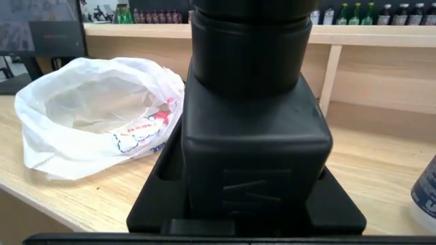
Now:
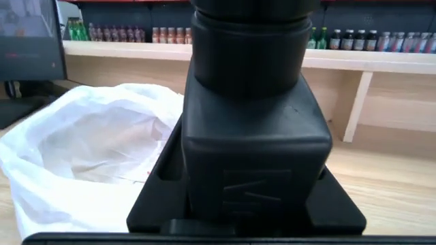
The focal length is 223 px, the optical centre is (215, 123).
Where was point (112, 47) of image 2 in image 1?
[120, 28]
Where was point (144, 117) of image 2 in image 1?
[139, 87]
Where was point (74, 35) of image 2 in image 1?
[121, 20]
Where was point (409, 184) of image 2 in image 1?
[359, 157]
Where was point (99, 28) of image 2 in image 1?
[142, 13]
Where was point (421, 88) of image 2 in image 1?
[414, 64]
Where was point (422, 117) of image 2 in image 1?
[417, 96]
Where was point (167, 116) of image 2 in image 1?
[156, 87]
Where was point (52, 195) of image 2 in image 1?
[45, 134]
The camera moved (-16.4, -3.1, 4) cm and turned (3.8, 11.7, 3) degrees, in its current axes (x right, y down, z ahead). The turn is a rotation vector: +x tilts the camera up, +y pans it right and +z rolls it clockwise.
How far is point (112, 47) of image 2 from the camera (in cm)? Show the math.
Same point in image 1: (120, 28)
Lens distortion: small
Corrected for the turn = (120, 28) rotated by (-3.8, -11.7, -3) degrees = (59, 42)
Parallax in x = 59 − 112 = -53 px
Pixels from centre = 59 − 215 = -156 px
Depth = (focal length × move right − pixels from centre × move ahead) ÷ parallax = (223 × (-16.4) − (-156) × 4) ÷ (-53) = (-3657.2 − (-624)) ÷ (-53) = -3033.2 ÷ (-53) = 57.2 cm
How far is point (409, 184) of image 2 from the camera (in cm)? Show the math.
Same point in image 1: (359, 157)
Lens distortion: small
Corrected for the turn = (359, 157) rotated by (-3.8, -11.7, -3) degrees = (304, 162)
Parallax in x = 304 − 409 = -105 px
Pixels from centre = 304 − 215 = 89 px
Depth = (focal length × move right − pixels from centre × move ahead) ÷ parallax = (223 × (-16.4) − 89 × 4) ÷ (-105) = (-3657.2 − 356) ÷ (-105) = -4013.2 ÷ (-105) = 38.2 cm
